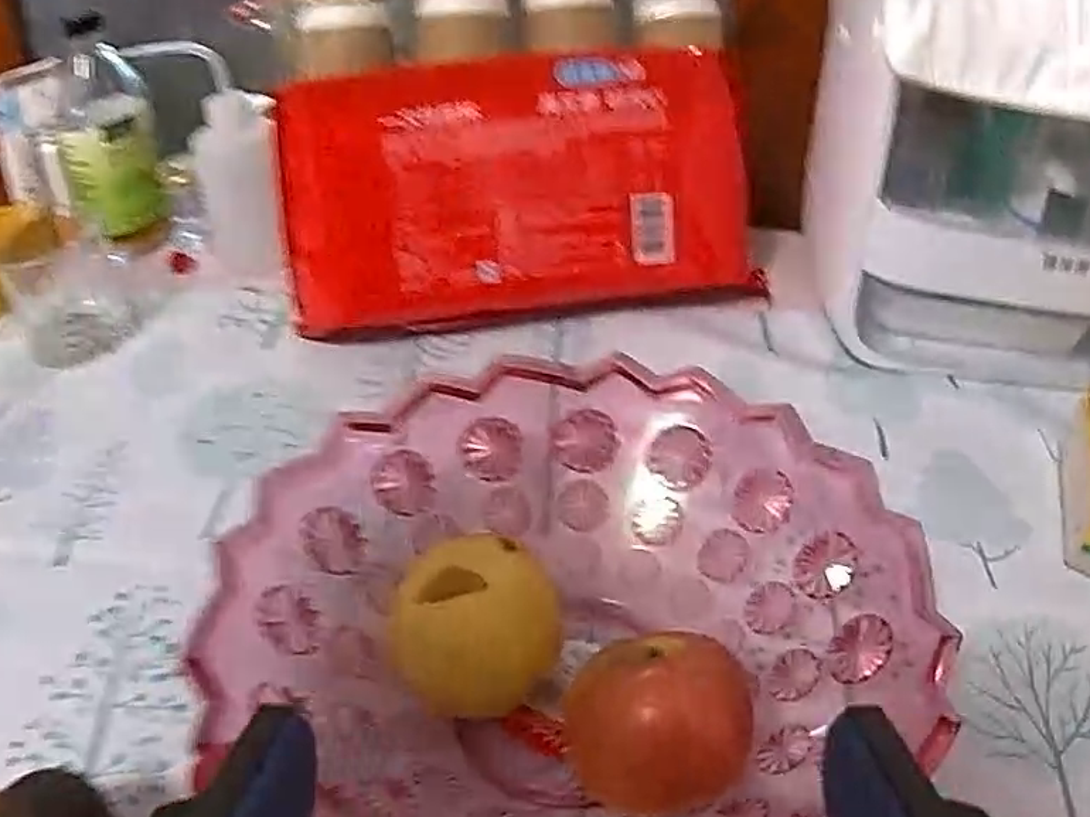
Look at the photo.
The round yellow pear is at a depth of thirty-one centimetres.
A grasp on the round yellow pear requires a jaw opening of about seven centimetres.
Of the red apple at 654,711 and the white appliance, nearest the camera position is the red apple.
